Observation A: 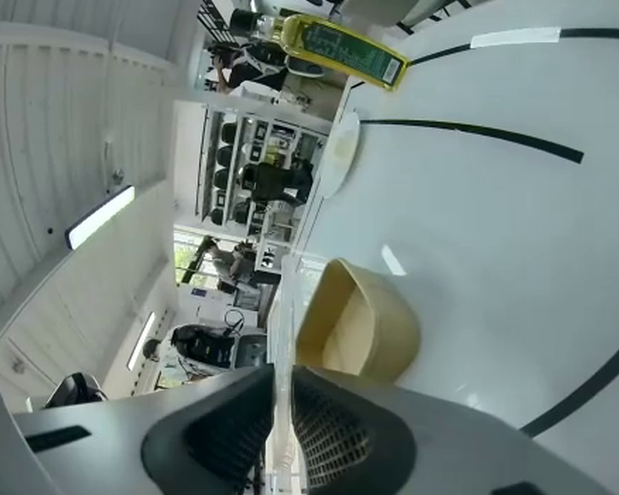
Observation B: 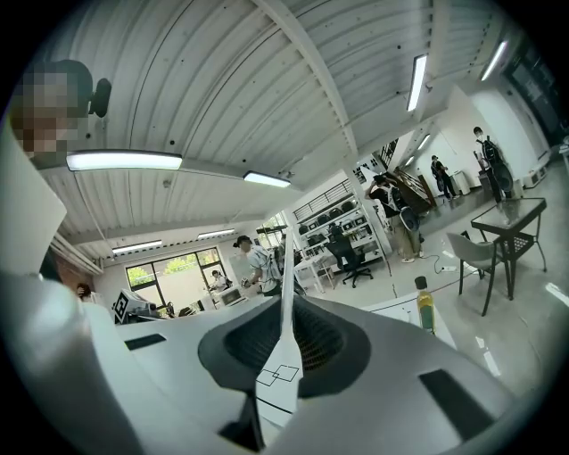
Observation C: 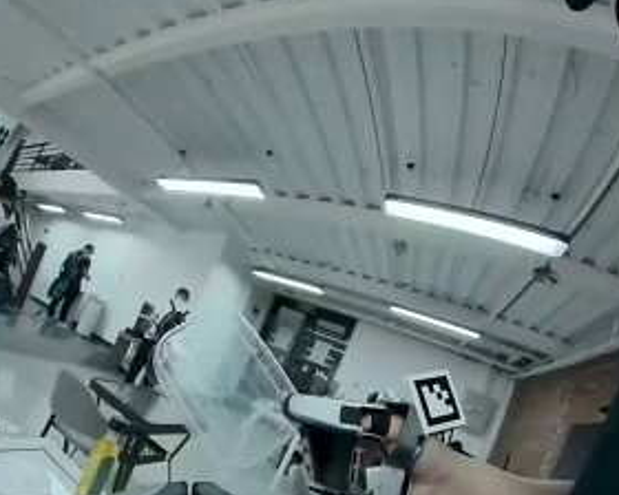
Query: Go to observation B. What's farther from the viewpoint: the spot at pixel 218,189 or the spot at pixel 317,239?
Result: spot at pixel 317,239
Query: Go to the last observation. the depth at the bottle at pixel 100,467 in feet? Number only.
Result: 1.6
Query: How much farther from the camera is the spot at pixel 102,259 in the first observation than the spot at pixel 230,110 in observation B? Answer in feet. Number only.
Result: 2.9
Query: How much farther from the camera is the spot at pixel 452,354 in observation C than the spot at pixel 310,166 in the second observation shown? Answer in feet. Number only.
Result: 7.0
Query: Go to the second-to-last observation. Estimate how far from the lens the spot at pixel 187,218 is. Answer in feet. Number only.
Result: 10.6
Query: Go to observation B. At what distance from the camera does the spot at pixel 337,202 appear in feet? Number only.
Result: 11.8
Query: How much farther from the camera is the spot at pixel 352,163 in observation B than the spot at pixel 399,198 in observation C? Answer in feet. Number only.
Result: 3.1
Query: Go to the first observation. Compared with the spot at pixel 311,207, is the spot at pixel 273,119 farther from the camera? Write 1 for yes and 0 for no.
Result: 1
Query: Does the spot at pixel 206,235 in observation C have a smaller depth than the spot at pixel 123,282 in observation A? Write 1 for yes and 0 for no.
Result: 0
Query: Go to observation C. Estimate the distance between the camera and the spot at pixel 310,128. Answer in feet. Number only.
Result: 9.4
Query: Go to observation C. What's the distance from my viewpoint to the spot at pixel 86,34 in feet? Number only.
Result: 7.0
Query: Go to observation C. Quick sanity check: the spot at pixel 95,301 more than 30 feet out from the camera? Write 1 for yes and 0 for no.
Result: 0
